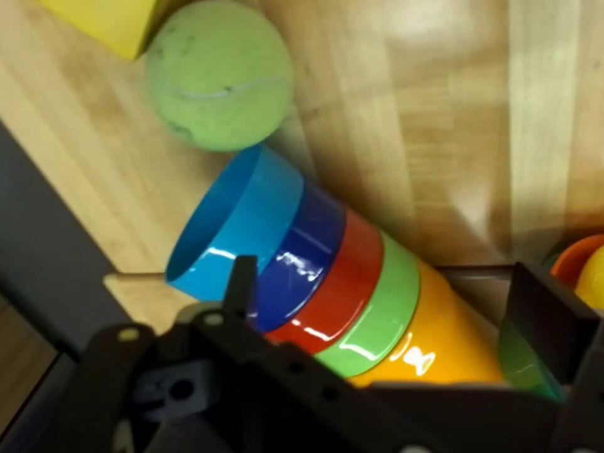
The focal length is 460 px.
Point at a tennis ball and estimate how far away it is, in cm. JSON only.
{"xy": [219, 75], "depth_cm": 17.7}
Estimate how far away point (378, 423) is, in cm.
7.3
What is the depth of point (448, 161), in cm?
25.1
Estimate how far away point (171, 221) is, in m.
0.335
